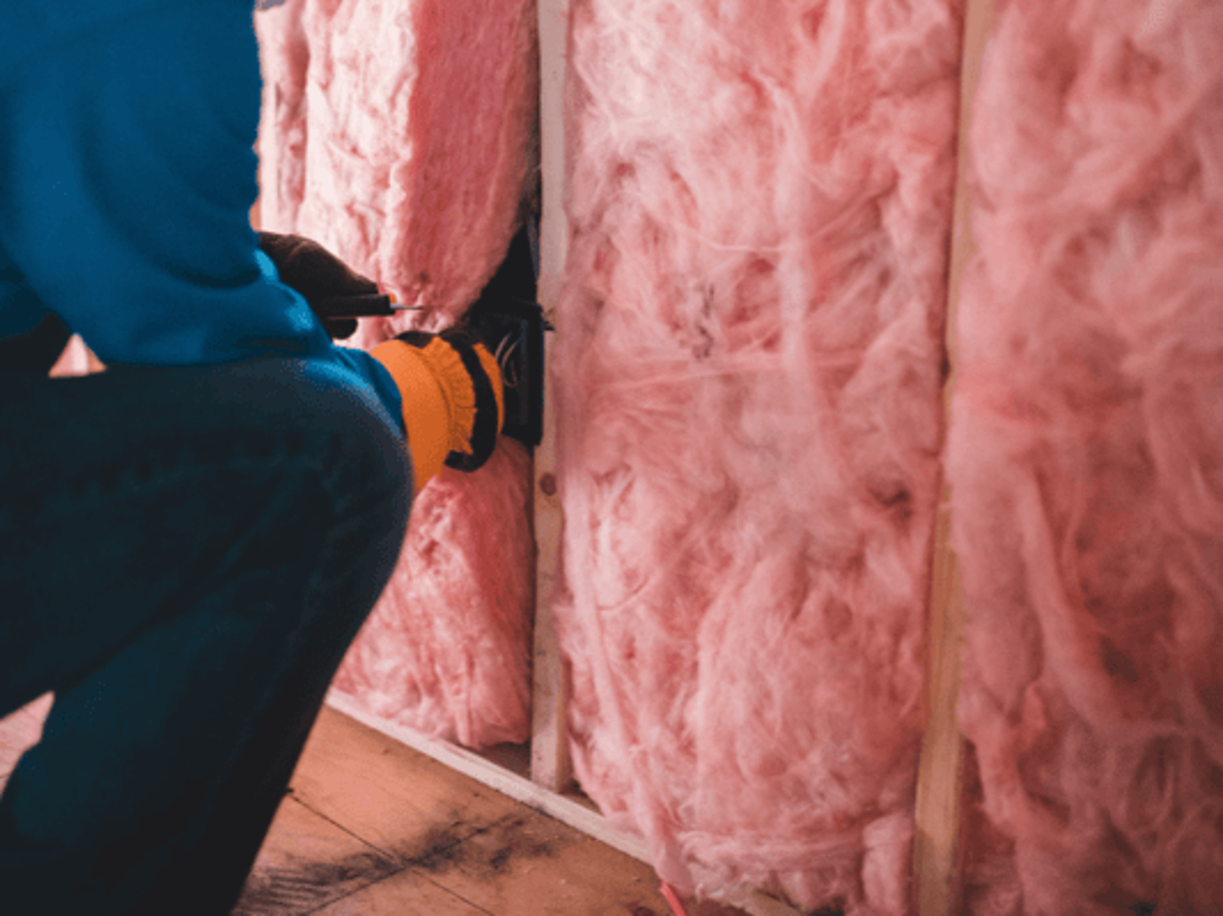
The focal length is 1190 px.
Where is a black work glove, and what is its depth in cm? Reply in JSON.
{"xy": [315, 276], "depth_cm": 105.6}
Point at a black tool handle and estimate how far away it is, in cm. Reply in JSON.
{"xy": [356, 306], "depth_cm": 105.6}
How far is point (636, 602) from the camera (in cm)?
105.7
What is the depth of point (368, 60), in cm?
118.0
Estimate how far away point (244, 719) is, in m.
0.77
